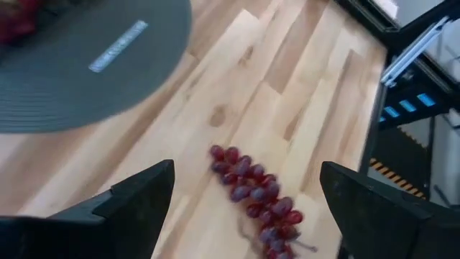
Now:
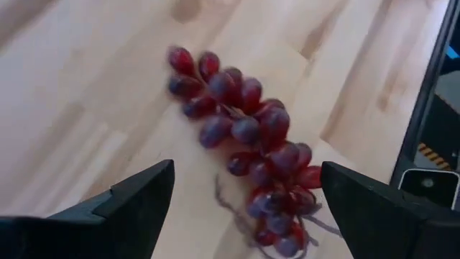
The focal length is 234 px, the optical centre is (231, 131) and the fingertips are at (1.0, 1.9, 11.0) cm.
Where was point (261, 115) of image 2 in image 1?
[265, 184]
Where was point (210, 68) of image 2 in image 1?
[234, 157]
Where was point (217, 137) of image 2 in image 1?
[240, 197]
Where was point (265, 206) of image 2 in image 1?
[270, 234]
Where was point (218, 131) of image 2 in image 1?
[243, 195]
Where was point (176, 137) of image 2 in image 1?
[216, 197]
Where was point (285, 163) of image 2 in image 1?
[279, 210]
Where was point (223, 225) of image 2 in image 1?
[244, 249]
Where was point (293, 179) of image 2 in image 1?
[284, 219]
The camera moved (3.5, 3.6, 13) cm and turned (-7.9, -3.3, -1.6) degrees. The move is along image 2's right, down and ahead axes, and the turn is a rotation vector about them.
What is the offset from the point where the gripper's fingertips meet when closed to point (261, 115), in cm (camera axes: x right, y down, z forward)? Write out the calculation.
Same point in image 1: (265, 184)
Lens distortion: small
Corrected for the turn = (265, 184) rotated by (7.9, 3.3, 1.6) degrees = (277, 152)
Parallax in y = 152 - 115 = 37 px
Pixels from centre = 152 - 131 = 21 px
Depth = (focal length * move down - pixels from centre * move ahead) / parallax = (234 * 3.6 - 21 * 13) / 37 = (842.4 - 273) / 37 = 569.4 / 37 = 15.4 cm
Right of the camera = (x - centre x) * depth / focal length = (261 - 231) * 15.4 / 234 = 2.0 cm
Down from the camera = (y - centre y) * depth / focal length = (115 - 131) * 15.4 / 234 = -1.1 cm
Offset = (right, down, depth) - fingertips = (2.0, -1.1, 15.4) - (1.0, 1.9, 11.0) = (1.0, -3.0, 4.4) cm
Is that point where the fingertips would close? no
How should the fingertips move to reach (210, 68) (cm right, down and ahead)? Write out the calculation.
Same point in image 1: (234, 157)
Lens distortion: small
Corrected for the turn = (234, 157) rotated by (7.9, 3.3, 1.6) degrees = (247, 125)
Parallax in y = 125 - 68 = 57 px
Pixels from centre = 125 - 131 = -6 px
Depth = (focal length * move down - pixels from centre * move ahead) / parallax = (234 * 3.6 - (-6) * 13) / 57 = (842.4 - (-78)) / 57 = 920.4 / 57 = 16.1 cm
Right of the camera = (x - centre x) * depth / focal length = (210 - 231) * 16.1 / 234 = -1.4 cm
Down from the camera = (y - centre y) * depth / focal length = (68 - 131) * 16.1 / 234 = -4.3 cm
Offset = (right, down, depth) - fingertips = (-1.4, -4.3, 16.1) - (1.0, 1.9, 11.0) = (-2.4, -6.2, 5.1) cm
Is that point where the fingertips would close? no
